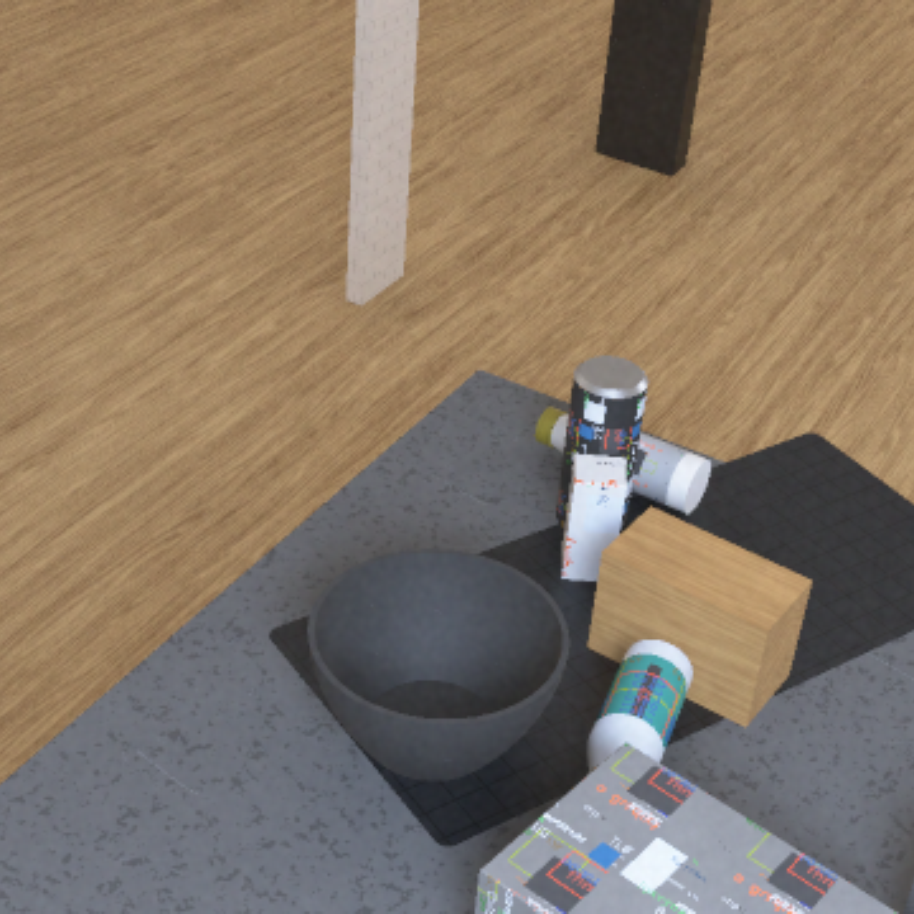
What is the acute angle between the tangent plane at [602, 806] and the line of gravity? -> Around 90°
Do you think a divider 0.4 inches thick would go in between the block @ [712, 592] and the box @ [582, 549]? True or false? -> True
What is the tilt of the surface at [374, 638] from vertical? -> Around 27°
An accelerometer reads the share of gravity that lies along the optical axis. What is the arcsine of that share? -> Around 35°
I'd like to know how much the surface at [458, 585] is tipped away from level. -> Around 75°
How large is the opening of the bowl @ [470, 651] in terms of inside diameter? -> Around 6.0 inches
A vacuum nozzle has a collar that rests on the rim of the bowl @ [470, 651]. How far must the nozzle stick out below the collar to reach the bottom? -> Around 3.2 inches
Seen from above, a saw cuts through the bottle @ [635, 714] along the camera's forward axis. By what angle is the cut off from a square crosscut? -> Around 69°
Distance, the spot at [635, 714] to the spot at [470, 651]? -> Around 5.0 inches
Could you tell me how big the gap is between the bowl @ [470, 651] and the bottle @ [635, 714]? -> Around 1.3 inches
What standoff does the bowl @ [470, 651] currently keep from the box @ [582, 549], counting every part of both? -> Around 4.0 inches
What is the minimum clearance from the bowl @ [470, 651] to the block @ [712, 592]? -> Around 2.2 inches
